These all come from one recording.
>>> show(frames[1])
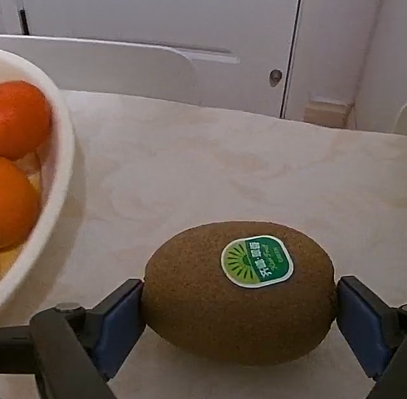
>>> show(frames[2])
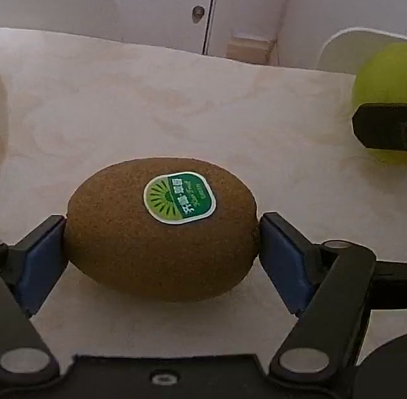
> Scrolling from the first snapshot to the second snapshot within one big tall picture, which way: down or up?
Down.
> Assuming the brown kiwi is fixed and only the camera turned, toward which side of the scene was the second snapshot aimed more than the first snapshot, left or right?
Right.
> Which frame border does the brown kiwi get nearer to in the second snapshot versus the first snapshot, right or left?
Left.
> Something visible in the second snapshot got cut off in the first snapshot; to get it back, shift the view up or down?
Down.
